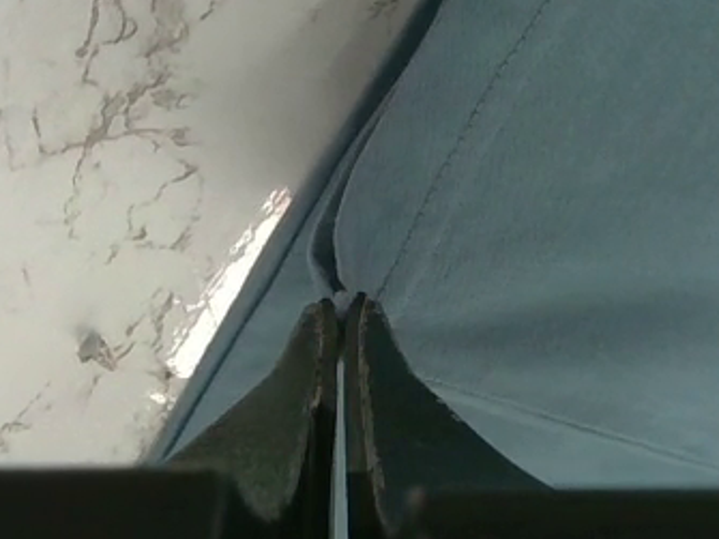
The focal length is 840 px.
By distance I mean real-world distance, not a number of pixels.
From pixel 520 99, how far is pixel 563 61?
0.45 inches

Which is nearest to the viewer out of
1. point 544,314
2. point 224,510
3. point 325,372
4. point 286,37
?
point 224,510

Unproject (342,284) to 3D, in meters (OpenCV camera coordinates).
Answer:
(-0.003, 0.003, 0.167)

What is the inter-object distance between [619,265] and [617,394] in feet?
0.118

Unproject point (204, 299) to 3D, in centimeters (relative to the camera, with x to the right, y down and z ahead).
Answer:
(-3.4, 0.7, 18.8)

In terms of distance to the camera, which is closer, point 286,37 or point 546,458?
point 286,37

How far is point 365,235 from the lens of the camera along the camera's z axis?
165 mm

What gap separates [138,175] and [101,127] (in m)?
0.012

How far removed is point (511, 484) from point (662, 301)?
0.438 ft

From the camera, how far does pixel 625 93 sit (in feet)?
0.564

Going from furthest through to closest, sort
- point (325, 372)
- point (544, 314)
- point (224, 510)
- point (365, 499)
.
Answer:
point (544, 314)
point (325, 372)
point (365, 499)
point (224, 510)

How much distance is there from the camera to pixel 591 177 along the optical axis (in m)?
0.177

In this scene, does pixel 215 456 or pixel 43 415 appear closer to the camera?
pixel 215 456

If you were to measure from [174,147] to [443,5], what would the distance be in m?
0.061

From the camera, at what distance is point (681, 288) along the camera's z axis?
197 millimetres

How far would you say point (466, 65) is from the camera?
0.528 ft

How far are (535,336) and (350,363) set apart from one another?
3.41 inches

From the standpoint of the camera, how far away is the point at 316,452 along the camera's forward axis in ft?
0.286

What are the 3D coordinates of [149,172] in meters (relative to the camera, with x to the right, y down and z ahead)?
(-0.043, -0.020, 0.171)

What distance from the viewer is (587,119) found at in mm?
172

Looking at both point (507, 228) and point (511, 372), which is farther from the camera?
point (511, 372)

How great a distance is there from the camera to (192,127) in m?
0.168

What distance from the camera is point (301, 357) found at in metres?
0.115
